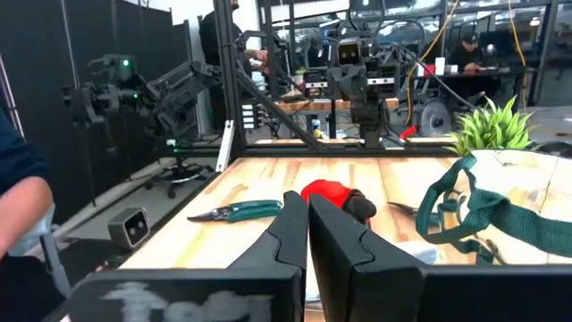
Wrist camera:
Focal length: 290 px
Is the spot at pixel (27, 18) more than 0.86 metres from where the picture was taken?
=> yes
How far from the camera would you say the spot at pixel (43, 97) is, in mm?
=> about 2038 millimetres
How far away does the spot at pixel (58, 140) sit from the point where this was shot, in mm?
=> about 2170 millimetres
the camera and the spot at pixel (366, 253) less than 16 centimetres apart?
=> yes
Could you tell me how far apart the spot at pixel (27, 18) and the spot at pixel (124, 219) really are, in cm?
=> about 232.7 centimetres
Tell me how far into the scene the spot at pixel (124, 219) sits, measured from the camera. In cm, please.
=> about 41.1 centimetres
